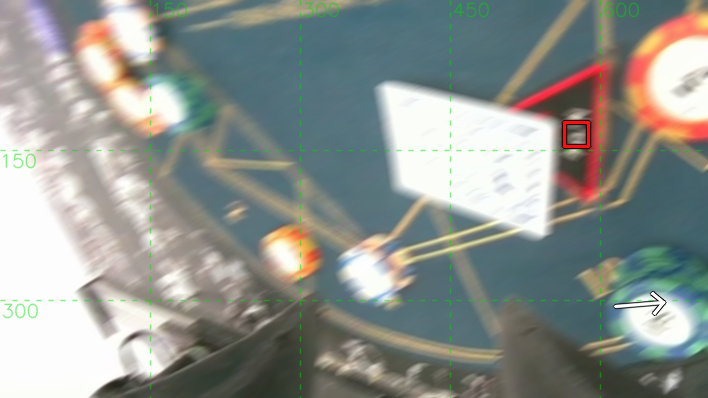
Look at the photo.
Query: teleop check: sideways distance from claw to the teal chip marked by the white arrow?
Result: right 10.3 cm
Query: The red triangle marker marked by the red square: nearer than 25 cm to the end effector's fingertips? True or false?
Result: true
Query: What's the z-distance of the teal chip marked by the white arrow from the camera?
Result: around 20.3 cm
